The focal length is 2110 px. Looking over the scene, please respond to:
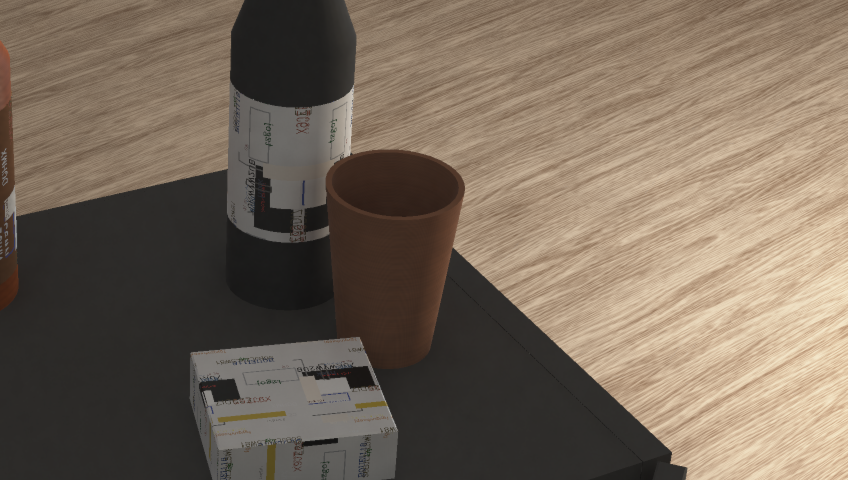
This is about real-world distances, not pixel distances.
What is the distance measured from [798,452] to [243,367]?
94.6 cm

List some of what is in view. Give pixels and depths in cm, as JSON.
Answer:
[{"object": "box", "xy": [293, 412], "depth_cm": 93.9}]

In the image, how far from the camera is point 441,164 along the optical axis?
39.80 inches

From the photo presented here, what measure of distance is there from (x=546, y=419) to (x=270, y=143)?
18.5 centimetres

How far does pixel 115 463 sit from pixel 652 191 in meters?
1.296

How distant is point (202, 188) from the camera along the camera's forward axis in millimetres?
1153

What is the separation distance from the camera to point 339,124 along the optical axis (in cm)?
101.5

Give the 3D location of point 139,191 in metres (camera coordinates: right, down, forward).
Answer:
(-0.154, -0.026, 1.146)

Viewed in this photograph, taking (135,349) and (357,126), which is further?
(357,126)

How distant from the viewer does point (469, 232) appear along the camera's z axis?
2.082 meters

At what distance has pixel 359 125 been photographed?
2.253 meters

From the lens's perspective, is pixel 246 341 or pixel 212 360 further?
pixel 246 341

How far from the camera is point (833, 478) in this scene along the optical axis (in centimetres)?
178.4

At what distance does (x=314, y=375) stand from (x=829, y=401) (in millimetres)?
1006

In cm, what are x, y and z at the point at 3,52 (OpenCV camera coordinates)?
(-19.6, -8.8, 98.8)

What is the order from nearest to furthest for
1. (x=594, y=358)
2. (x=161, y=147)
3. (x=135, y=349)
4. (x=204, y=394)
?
(x=204, y=394)
(x=135, y=349)
(x=594, y=358)
(x=161, y=147)

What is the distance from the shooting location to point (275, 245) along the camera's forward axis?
103.7 centimetres

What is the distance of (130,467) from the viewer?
0.942m
